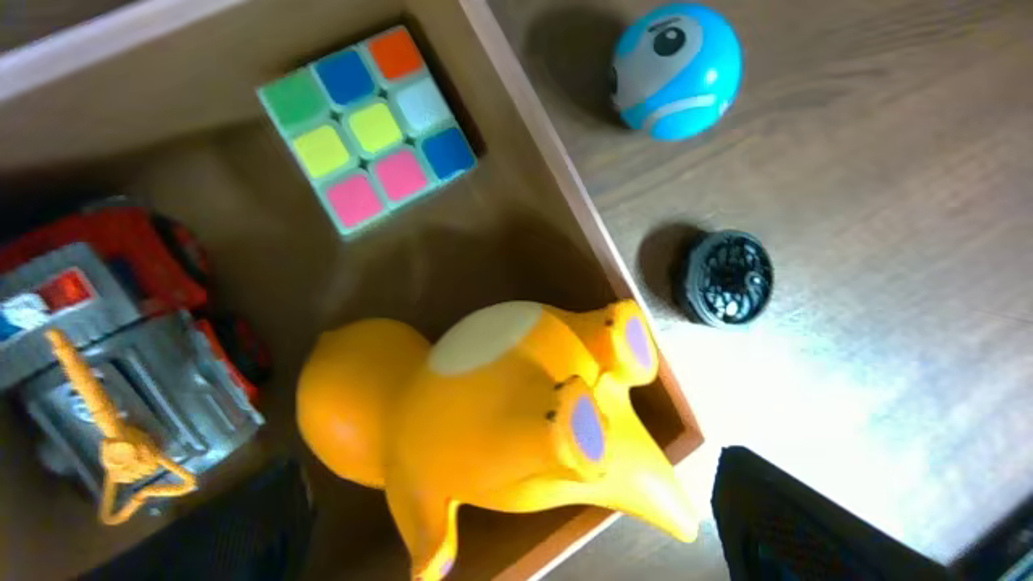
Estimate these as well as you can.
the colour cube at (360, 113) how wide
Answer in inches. 2.2 inches.
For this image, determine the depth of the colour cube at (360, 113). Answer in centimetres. 18.2 centimetres.
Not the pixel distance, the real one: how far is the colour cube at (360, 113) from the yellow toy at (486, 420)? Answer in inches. 4.5 inches.
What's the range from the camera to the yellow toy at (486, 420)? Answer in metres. 0.140 metres.
